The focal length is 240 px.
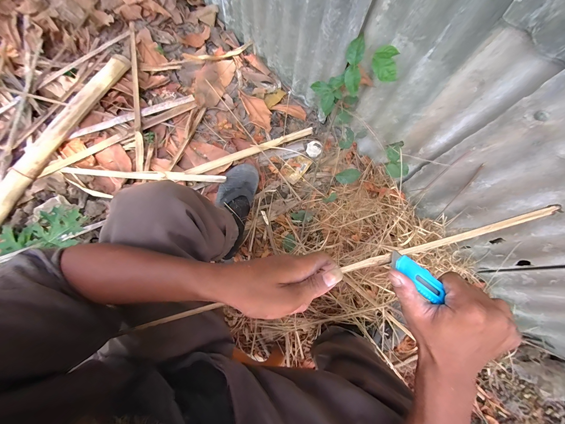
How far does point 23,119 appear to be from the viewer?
0.83 m

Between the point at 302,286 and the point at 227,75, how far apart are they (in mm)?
953

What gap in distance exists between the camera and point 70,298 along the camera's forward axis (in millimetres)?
257

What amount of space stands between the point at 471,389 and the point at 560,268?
1.753 ft

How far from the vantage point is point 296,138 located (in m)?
0.85

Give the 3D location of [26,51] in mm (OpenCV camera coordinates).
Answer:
(-973, -611, 902)

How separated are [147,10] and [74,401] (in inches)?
51.47

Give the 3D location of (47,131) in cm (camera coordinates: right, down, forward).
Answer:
(-78.0, -26.9, 78.9)

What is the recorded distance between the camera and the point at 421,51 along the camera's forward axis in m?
0.51

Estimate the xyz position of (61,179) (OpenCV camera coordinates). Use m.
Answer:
(-0.740, -0.110, 0.794)

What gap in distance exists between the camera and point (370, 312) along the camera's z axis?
684 millimetres

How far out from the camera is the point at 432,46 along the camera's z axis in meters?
0.49

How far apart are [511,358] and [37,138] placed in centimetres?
161.8

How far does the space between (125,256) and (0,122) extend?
1032 millimetres

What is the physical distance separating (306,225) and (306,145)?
28.9cm

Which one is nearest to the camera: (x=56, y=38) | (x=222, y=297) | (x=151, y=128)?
(x=222, y=297)

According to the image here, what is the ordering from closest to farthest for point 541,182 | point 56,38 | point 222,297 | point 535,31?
point 222,297, point 535,31, point 541,182, point 56,38

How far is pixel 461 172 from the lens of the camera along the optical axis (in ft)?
1.98

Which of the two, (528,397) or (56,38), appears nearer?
(528,397)

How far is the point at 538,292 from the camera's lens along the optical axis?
60.8 centimetres

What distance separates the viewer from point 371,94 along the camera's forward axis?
67.1cm

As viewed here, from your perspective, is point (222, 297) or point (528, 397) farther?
point (528, 397)

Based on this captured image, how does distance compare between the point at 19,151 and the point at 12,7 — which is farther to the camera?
the point at 12,7
